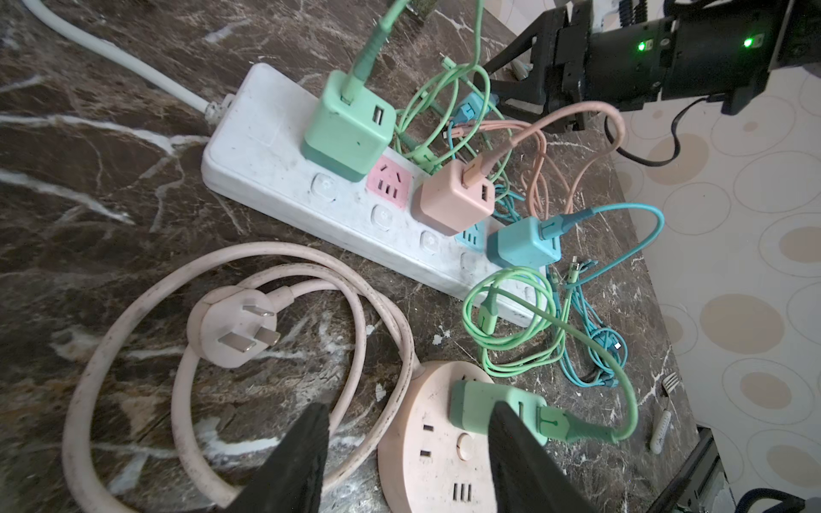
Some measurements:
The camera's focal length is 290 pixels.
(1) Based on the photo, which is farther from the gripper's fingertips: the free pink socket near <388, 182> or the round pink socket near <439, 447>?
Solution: free pink socket
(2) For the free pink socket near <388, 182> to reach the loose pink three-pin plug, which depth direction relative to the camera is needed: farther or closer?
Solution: closer
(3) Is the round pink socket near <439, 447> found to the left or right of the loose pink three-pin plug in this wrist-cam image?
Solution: right
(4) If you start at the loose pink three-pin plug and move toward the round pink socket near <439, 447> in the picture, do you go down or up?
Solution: down
